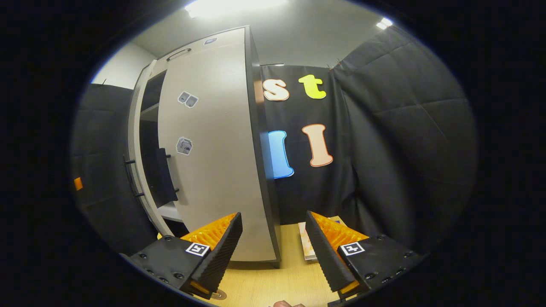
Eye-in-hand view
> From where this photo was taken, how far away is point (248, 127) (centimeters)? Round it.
The depth is 28cm.
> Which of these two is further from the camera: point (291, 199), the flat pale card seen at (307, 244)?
point (291, 199)
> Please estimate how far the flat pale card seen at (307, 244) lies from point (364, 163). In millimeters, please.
About 650mm.
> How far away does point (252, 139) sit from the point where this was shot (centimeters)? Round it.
Point (252, 139) sits about 28cm away.
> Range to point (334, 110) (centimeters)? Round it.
It's about 92cm away.
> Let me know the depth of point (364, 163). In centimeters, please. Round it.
Approximately 73cm.
